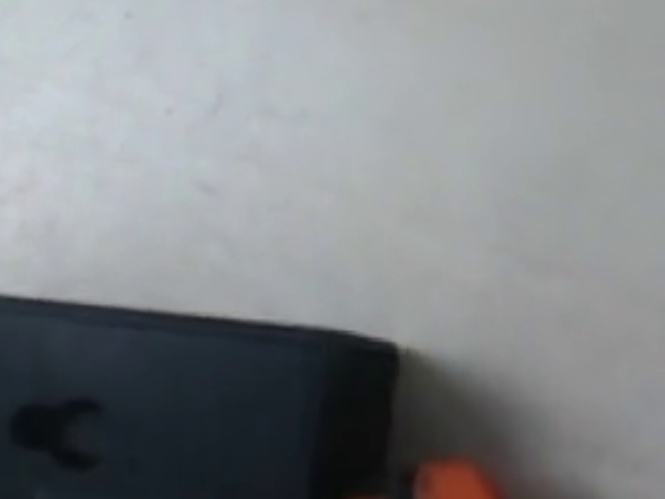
Question: I need to know: is point [430, 433] over 300 millimetres from the camera? (yes/no)
Answer: no

Question: What is the Euclidean distance between point [280, 179] and point [430, 433]?
Answer: Between point [280, 179] and point [430, 433], the distance is 40 millimetres.

Question: Depth estimate for point [280, 179], please.
Answer: The camera sees point [280, 179] at a depth of 155 millimetres.

Question: If I drew a straight line from point [562, 465] to point [121, 347], how long would it be?
Answer: Point [562, 465] and point [121, 347] sit about 54 millimetres from each other.

